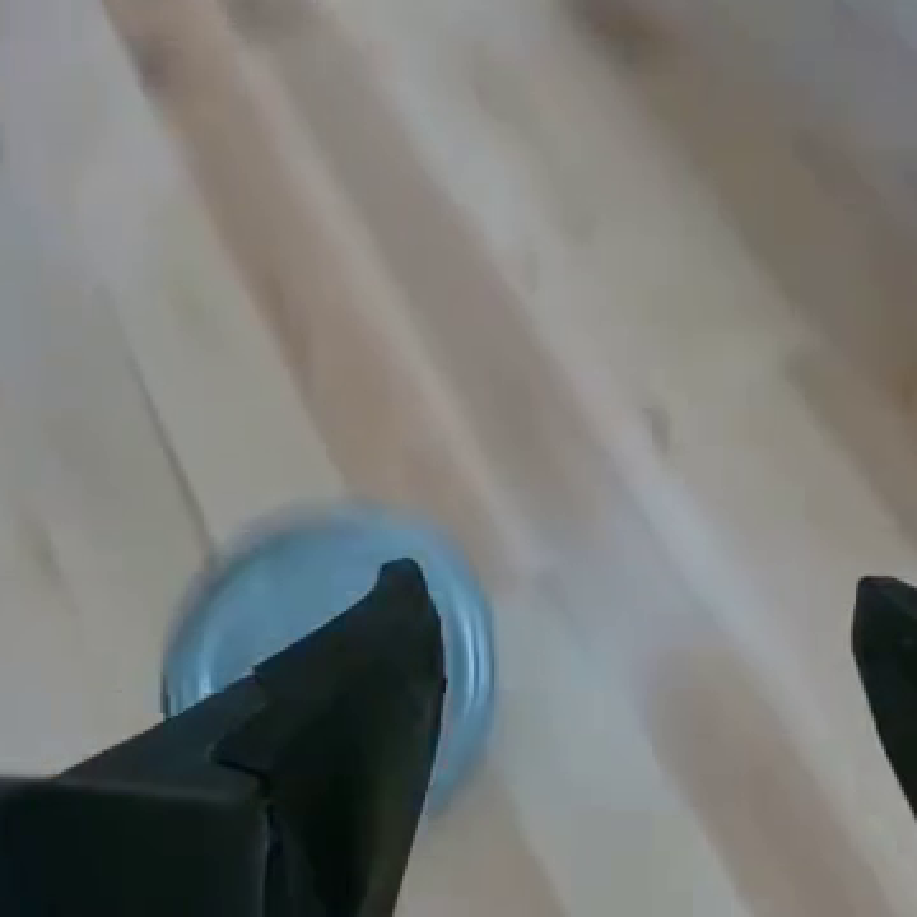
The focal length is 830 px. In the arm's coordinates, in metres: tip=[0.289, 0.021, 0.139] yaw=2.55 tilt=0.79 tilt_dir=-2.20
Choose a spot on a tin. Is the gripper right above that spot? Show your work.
Tin: at (278, 587)
Where the gripper would land: (600, 740)
Error right in the image: about -0.096 m
Error up in the image: about 0.041 m
Image right, in the arm's axes = (cos(yaw), sin(yaw)) = (cos(2.55), sin(2.55)) = (-0.830, 0.558)
Image up, in the arm's axes = (-sin(yaw), cos(yaw)) = (-0.558, -0.830)
Move = error right * image right + error up * image up = -0.096 * (-0.830, 0.558) + 0.041 * (-0.558, -0.830) = (0.057, -0.088) m
Goal = tip + move = (0.289, 0.021) + (0.057, -0.088) = (0.346, -0.067) m
Length of the move = sqrt(0.057^2 + (-0.088)^2) = 0.105 m
Lined up (within 0.02 m)? 0.105 >= 0.02, so no
